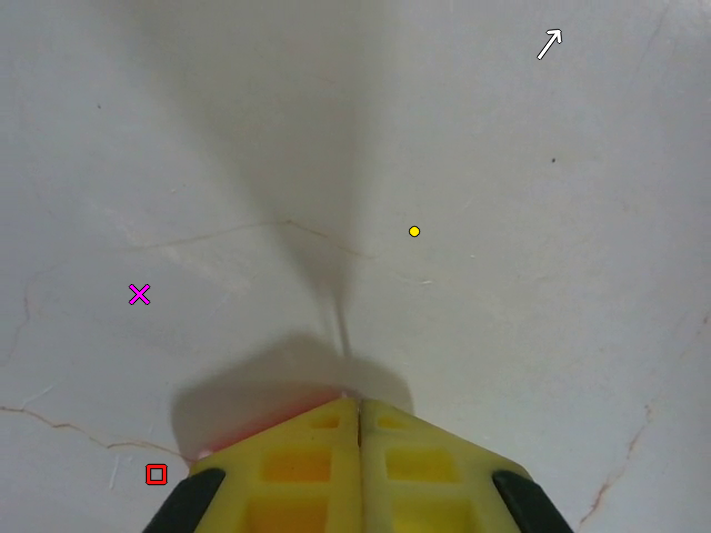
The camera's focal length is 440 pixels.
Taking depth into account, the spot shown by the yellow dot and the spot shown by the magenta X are 6.2 centimetres apart.
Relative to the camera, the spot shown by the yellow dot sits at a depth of 9.1 centimetres.
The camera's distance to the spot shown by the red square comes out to 11.1 centimetres.
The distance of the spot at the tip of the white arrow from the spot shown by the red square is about 13.5 centimetres.
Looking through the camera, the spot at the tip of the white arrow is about 8.0 centimetres away.
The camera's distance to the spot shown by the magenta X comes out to 9.6 centimetres.
